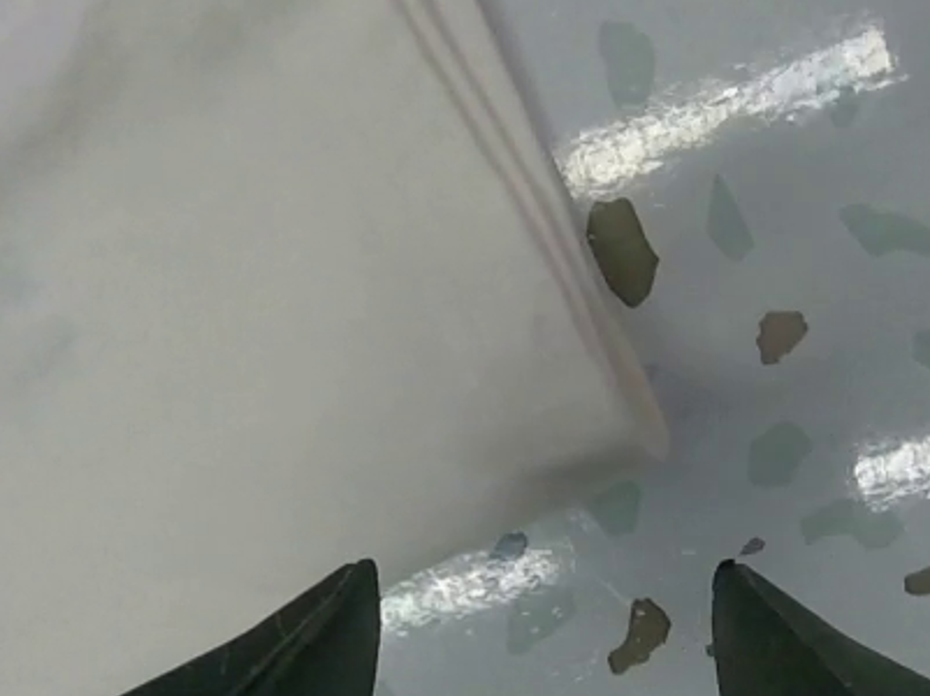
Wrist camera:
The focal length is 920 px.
Laterally, the cloth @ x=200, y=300 lies away from the gripper tips by 74mm to the left.
In the gripper's forward direction, the gap from the tips to the cloth measures 72mm.
